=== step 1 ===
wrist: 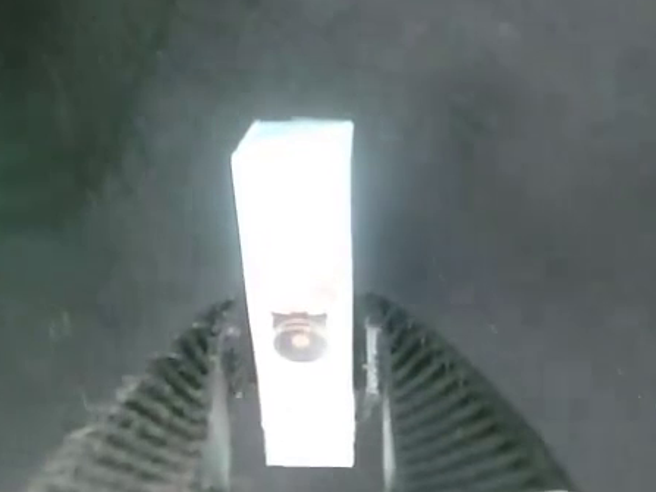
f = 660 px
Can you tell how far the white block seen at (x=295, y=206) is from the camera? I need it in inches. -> 4.6
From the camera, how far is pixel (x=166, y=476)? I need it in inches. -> 3.5
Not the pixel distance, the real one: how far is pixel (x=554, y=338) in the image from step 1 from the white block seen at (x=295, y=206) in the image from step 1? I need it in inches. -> 3.5
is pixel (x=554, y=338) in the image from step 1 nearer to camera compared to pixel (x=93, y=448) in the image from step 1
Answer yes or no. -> No.
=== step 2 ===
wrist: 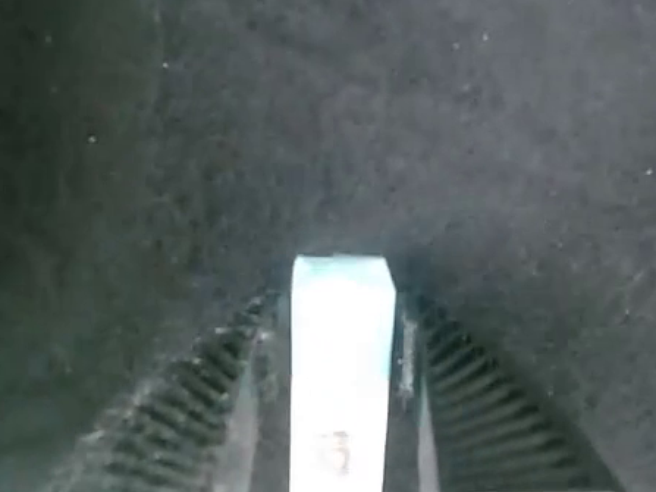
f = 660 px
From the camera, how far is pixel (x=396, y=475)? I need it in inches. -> 5.6
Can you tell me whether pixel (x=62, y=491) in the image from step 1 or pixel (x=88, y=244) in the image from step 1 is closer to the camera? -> pixel (x=62, y=491) in the image from step 1
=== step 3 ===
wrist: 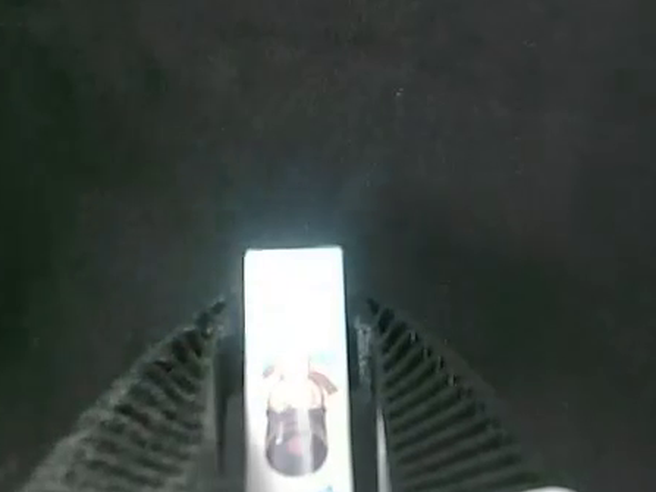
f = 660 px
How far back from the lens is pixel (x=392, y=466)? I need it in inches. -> 3.6
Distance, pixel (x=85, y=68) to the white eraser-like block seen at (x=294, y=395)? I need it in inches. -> 3.7
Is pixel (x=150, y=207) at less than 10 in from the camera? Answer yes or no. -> Yes.
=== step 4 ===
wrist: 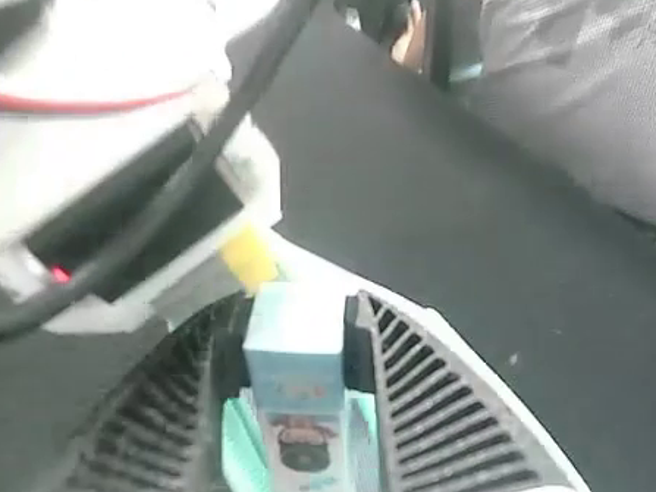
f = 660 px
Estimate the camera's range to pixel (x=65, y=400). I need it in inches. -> 11.9
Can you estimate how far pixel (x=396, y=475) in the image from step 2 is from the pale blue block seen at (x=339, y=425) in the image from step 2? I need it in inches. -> 1.0
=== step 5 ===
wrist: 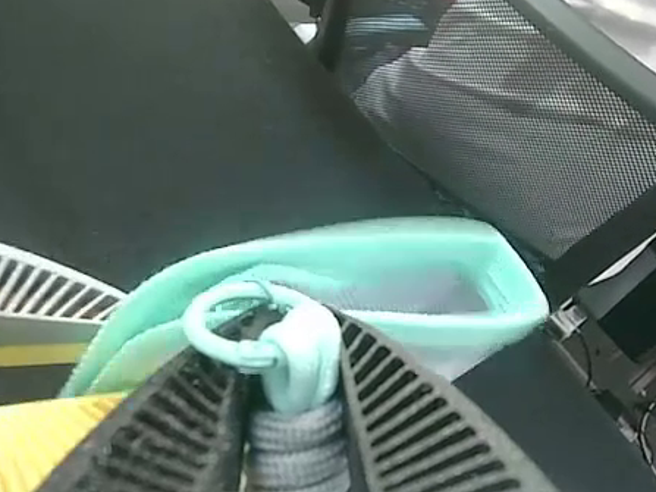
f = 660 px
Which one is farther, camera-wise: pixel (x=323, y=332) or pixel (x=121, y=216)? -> pixel (x=121, y=216)
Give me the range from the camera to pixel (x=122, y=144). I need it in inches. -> 16.8
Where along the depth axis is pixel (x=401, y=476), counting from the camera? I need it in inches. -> 3.3
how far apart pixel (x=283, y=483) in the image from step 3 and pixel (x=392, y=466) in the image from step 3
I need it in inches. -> 1.3
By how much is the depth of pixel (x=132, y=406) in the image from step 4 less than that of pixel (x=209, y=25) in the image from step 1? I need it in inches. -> 2.0
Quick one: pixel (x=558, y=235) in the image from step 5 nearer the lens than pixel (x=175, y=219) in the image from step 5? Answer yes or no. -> No.
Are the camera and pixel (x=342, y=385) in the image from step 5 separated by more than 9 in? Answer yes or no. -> No.
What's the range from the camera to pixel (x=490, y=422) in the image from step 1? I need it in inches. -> 3.8
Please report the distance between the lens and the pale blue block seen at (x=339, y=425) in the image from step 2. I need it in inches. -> 5.0
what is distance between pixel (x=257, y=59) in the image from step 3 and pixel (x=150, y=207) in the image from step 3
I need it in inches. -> 1.7
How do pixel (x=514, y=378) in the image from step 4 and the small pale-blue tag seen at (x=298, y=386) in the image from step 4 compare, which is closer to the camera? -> small pale-blue tag seen at (x=298, y=386) in the image from step 4
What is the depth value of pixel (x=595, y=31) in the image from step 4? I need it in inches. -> 20.1
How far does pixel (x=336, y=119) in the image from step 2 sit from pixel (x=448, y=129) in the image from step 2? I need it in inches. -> 0.8
